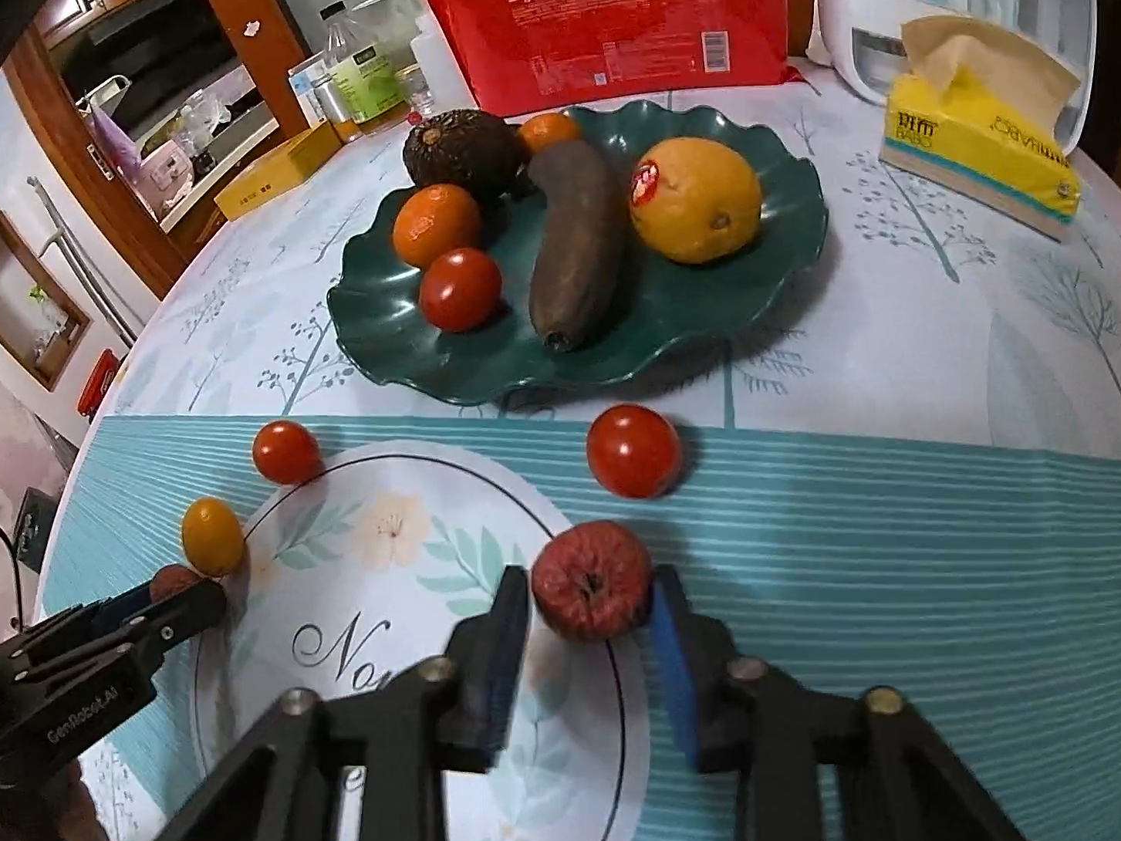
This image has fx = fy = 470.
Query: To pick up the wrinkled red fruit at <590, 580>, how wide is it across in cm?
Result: About 3.1 centimeters across.
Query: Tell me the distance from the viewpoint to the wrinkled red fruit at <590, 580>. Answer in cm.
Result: Looks like 11.0 centimeters.
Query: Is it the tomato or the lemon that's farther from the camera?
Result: The tomato.
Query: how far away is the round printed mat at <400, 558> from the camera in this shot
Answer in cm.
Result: Roughly 15.0 centimeters.
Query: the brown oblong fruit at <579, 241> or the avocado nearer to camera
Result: The brown oblong fruit, it seems.
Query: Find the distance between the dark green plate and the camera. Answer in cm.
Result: Somewhere near 15.7 centimeters.
